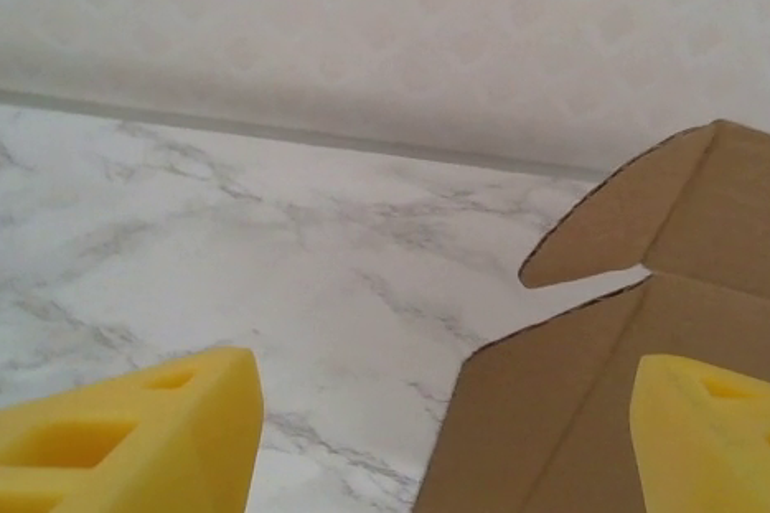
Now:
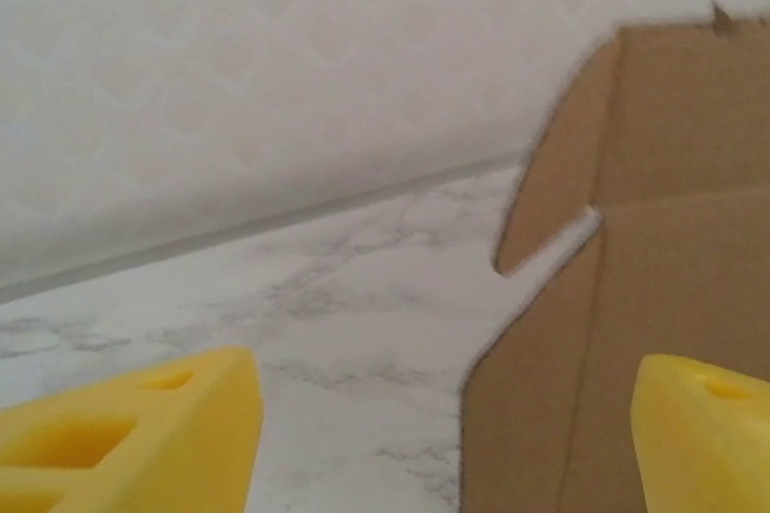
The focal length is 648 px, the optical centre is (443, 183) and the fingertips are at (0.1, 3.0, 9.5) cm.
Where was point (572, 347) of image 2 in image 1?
[580, 373]
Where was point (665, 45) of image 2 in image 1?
[756, 151]
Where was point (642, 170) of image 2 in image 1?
[700, 252]
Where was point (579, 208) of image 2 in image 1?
[626, 260]
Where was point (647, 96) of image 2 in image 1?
[725, 189]
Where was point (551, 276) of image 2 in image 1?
[578, 305]
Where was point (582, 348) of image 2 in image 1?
[590, 379]
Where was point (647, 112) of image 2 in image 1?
[720, 204]
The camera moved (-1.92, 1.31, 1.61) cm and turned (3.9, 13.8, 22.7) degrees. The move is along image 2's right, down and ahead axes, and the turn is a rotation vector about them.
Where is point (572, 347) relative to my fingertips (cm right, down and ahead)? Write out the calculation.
Same point in image 1: (580, 373)
Lens distortion: small
With the camera's turn undone = (580, 373) rotated by (-3.9, -13.8, -22.7) degrees = (497, 377)
Shift in x = 497 - 572 = -75 px
Pixels from centre = 497 - 443 = 54 px
Depth = (focal length * move right - pixels from centre * move ahead) / shift = (648 * (-1.92) - 54 * 1.61) / (-75) = (-1244.16 - 86.94) / (-75) = -1331.1 / (-75) = 17.7 cm
Right of the camera = (x - centre x) * depth / focal length = (572 - 443) * 17.7 / 648 = 3.5 cm
Down from the camera = (y - centre y) * depth / focal length = (347 - 183) * 17.7 / 648 = 4.5 cm
From the fingertips = (right, down, depth) - fingertips = (3.5, 4.5, 17.7) - (0.1, 3.0, 9.5) = (3.4, 1.5, 8.2) cm
If I closed now, would that point be between the fingertips? no
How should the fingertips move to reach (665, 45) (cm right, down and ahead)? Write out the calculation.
Same point in image 1: (756, 151)
Lens distortion: small
With the camera's turn undone = (756, 151) rotated by (-3.9, -13.8, -22.7) degrees = (558, 115)
Shift in x = 558 - 665 = -107 px
Pixels from centre = 558 - 443 = 115 px
Depth = (focal length * move right - pixels from centre * move ahead) / shift = (648 * (-1.92) - 115 * 1.61) / (-107) = (-1244.16 - 185.15) / (-107) = -1429.31 / (-107) = 13.4 cm
Right of the camera = (x - centre x) * depth / focal length = (665 - 443) * 13.4 / 648 = 4.6 cm
Down from the camera = (y - centre y) * depth / focal length = (45 - 183) * 13.4 / 648 = -2.9 cm
From the fingertips = (right, down, depth) - fingertips = (4.6, -2.9, 13.4) - (0.1, 3.0, 9.5) = (4.5, -5.9, 3.9) cm
If I closed now, would that point be between the fingertips? no
